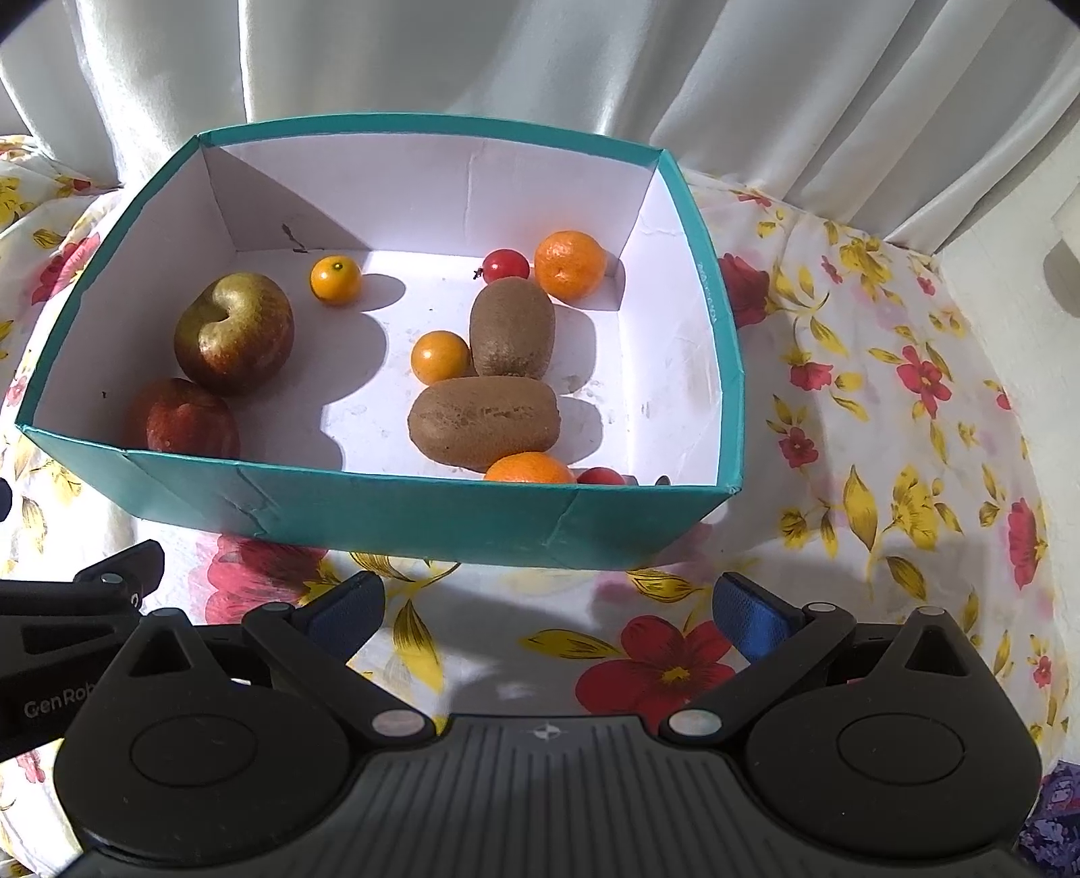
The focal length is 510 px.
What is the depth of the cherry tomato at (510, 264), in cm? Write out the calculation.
True span ≈ 3.0 cm
Edges: (481, 268), (528, 262)
Apparent span = √((528 - 481)² + (268 - 262)²) = 47 px
Distance = focal length · true span / apparent span = 510 · 3.0 / 47 = 32.6 cm
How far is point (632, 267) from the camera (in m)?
0.305
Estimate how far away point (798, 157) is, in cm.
37.0
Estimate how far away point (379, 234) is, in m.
0.301
